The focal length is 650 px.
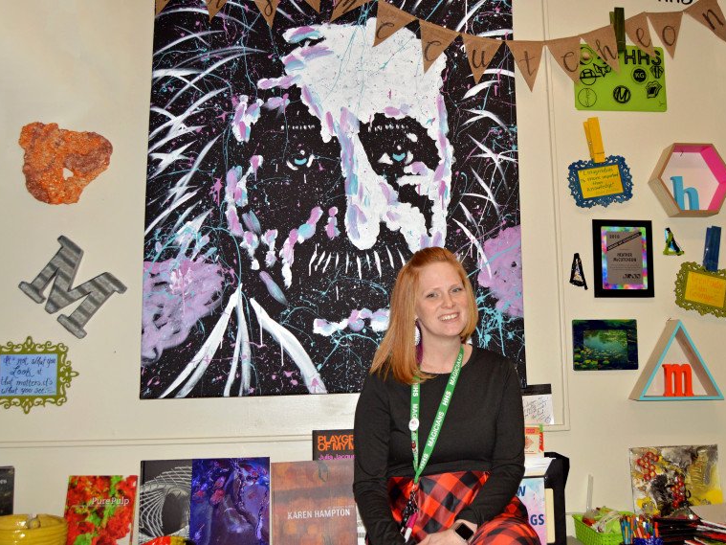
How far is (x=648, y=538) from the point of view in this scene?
2.15 metres

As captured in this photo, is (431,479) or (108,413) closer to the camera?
(431,479)

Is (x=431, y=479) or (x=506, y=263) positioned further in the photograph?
(x=506, y=263)

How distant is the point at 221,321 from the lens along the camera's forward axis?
94.0 inches

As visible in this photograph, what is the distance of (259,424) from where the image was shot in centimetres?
236

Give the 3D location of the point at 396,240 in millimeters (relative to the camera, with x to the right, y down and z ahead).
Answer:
(127, -120, 2465)

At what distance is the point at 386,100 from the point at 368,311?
0.82 metres

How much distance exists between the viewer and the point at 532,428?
227 centimetres

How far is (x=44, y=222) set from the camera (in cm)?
239

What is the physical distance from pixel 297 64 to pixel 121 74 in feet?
2.20

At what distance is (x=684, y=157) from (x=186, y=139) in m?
1.98

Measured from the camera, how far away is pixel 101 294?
2.38 metres

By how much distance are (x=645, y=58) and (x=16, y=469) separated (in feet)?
9.41

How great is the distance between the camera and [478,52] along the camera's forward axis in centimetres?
254

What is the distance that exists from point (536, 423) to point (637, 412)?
43 cm

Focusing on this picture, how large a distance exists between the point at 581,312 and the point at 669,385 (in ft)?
1.41

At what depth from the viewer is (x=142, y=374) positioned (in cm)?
234

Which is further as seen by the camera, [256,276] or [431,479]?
[256,276]

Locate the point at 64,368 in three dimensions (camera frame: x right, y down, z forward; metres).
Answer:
(-1.07, 0.34, 2.33)

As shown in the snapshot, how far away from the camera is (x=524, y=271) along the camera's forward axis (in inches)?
98.8

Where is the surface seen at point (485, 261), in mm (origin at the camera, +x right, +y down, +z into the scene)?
(469, -40, 2481)
